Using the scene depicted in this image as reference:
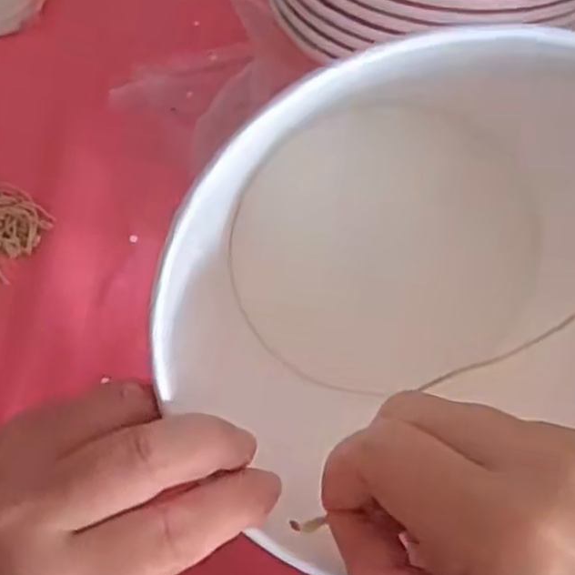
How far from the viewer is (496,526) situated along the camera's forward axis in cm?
17.4

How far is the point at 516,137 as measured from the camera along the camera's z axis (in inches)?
12.38

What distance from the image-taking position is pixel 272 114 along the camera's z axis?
19.4 cm

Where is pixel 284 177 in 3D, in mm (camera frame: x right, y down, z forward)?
(-3, -49, 326)

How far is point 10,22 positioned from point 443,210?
391 mm

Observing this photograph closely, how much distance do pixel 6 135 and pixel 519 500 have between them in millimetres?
426

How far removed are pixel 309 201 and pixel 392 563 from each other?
169 millimetres

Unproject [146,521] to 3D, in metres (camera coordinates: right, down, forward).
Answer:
(-0.039, 0.064, 0.193)

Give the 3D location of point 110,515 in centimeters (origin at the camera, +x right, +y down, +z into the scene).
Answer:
(-4.9, 6.2, 19.1)

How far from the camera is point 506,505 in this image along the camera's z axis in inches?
6.88

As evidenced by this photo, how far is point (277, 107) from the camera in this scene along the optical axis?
19.3 cm

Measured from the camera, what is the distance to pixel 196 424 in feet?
0.685

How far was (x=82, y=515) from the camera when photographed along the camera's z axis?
7.44 inches

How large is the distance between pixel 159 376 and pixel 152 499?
0.035 m

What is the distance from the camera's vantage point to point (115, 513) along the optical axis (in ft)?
0.630

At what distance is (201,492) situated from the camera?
203mm
